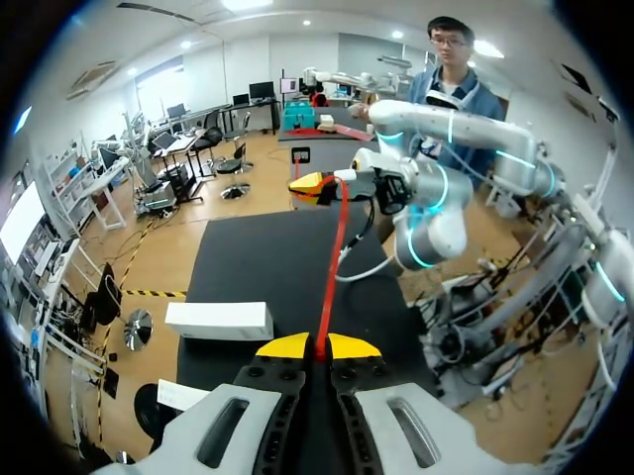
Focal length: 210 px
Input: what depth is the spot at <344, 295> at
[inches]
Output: 24 inches
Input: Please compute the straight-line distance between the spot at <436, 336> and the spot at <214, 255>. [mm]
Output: 1293 millimetres
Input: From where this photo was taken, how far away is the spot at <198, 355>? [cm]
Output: 45 centimetres
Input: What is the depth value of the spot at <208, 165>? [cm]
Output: 292 centimetres
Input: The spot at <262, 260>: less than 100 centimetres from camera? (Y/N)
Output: Y
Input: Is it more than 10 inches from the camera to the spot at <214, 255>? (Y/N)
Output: Y
